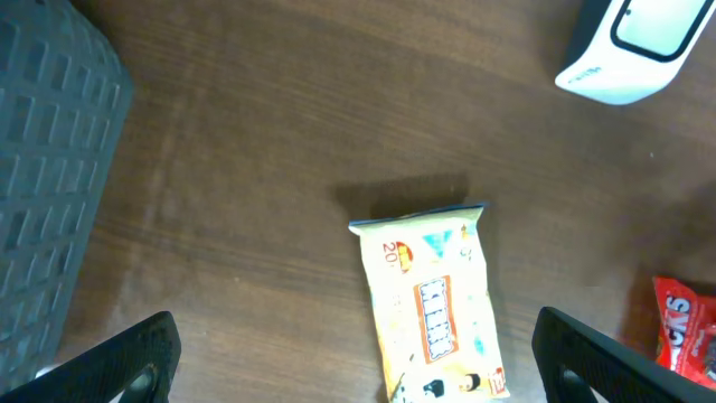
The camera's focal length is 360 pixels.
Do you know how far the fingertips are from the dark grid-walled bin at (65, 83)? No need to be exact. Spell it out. Twenty-seven centimetres.
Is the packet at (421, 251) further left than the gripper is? No.
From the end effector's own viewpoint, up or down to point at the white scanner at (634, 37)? Up.
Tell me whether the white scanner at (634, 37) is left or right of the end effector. Right.
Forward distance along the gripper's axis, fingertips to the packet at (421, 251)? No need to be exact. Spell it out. Twenty-two centimetres.
